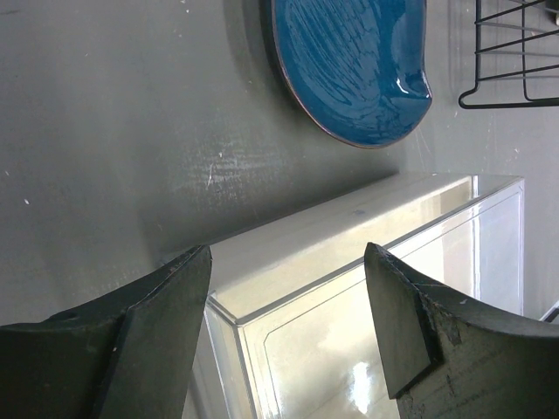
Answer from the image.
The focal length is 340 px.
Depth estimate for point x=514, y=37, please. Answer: Depth: 407 mm.
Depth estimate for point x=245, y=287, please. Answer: Depth: 173 mm.
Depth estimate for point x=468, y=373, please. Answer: Depth: 63 mm.
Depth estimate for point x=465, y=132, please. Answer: Depth: 378 mm.
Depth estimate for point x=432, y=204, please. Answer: Depth: 259 mm.
